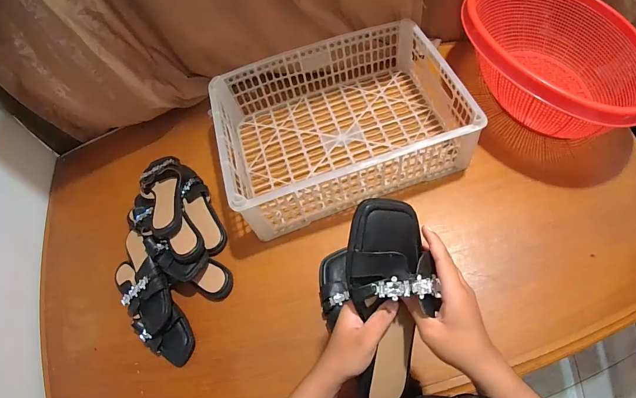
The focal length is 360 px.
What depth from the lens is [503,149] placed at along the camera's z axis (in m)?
0.67

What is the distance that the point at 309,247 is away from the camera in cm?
64.4

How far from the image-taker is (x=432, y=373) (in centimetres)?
50.2

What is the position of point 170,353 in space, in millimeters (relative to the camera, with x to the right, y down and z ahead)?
(-284, 276, 589)

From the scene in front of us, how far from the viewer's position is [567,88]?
0.72 metres

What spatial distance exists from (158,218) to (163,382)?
0.31 m

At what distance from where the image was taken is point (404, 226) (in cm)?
35.0

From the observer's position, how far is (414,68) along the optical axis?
75.0 centimetres

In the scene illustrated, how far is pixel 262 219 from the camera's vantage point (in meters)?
0.62

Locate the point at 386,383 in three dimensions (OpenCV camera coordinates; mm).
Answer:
(70, 200, 352)

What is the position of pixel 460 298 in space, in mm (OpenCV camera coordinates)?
(130, 92, 306)

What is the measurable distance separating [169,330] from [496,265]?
1.973 ft

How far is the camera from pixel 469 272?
0.57 meters

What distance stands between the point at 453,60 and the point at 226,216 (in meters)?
0.64

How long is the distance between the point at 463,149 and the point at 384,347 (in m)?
0.41

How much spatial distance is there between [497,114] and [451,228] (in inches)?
11.92

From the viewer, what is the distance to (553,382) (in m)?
0.99
